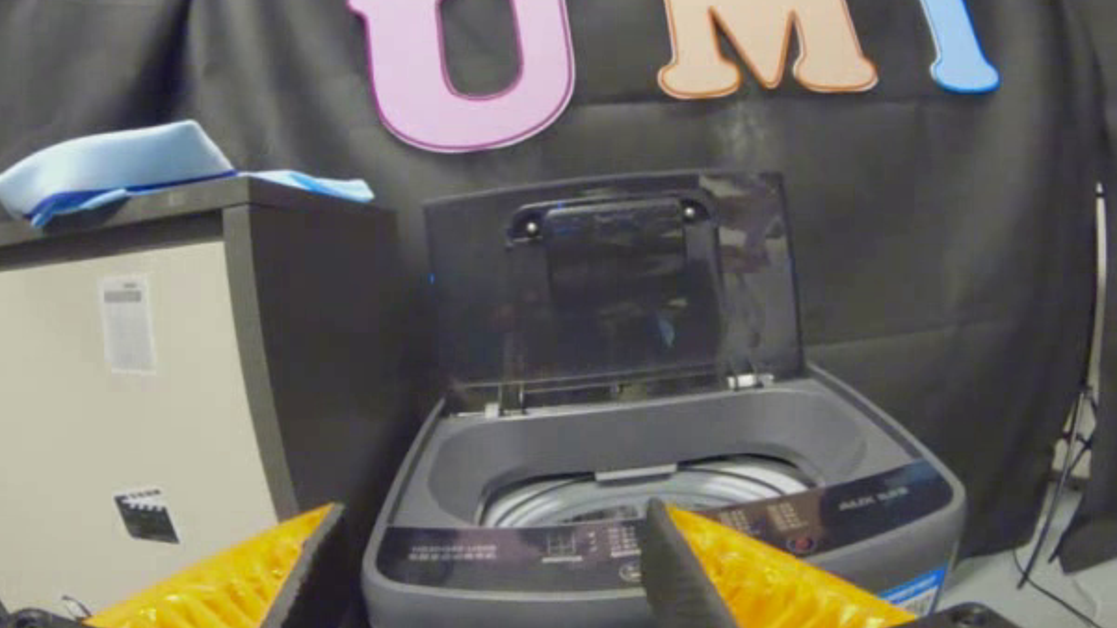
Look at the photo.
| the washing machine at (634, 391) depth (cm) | 54.9 |
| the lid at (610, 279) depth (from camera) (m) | 0.549 |
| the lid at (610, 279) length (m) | 0.340 |
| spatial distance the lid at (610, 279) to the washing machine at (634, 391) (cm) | 12.1 |
